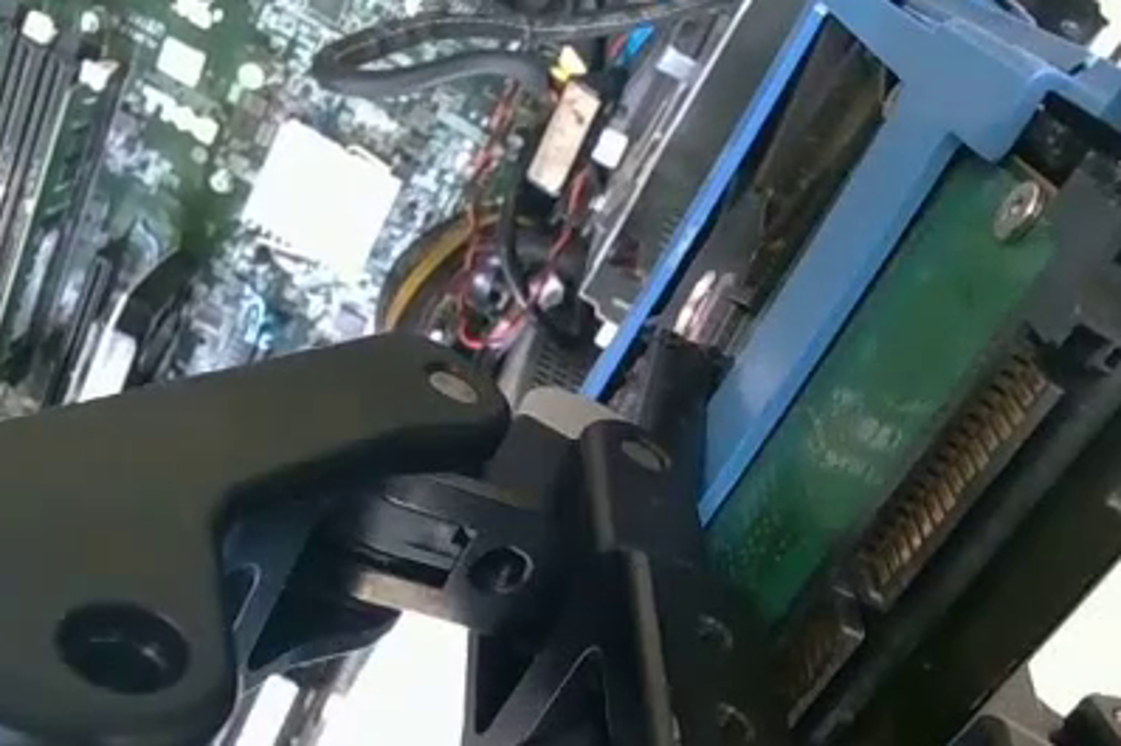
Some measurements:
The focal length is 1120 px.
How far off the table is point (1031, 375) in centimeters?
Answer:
32.0 cm
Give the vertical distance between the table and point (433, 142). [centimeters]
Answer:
0.0 cm
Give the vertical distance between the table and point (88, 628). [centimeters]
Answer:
35.3 cm
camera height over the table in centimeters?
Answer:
40.7 cm
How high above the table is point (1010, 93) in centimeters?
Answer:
29.6 cm
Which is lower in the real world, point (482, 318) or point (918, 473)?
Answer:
Point (482, 318)
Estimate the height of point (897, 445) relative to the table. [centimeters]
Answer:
31.3 cm
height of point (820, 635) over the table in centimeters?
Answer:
32.2 cm
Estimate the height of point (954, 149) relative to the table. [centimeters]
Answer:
28.9 cm
